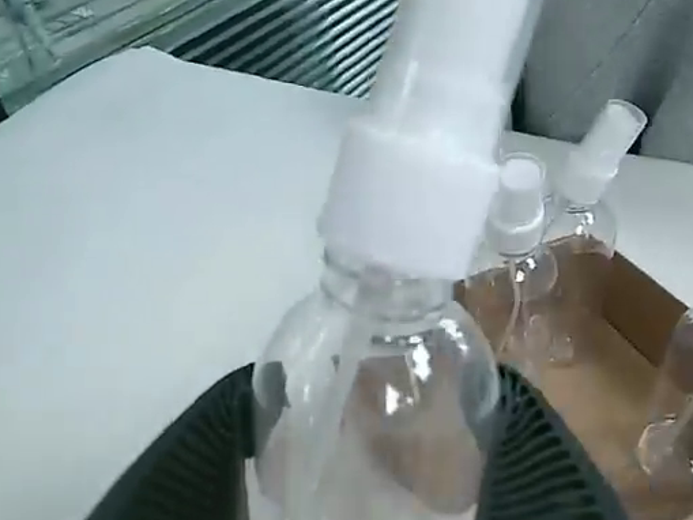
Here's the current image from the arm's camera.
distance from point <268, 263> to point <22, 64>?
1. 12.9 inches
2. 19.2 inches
2
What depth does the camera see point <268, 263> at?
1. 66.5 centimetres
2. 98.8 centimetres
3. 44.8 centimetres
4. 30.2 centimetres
3
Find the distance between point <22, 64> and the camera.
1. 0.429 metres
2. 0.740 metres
2
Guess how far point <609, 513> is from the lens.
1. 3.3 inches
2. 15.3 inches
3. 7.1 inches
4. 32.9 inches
1
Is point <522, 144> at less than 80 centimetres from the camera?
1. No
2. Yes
2
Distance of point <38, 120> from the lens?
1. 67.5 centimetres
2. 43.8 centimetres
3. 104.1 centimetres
1
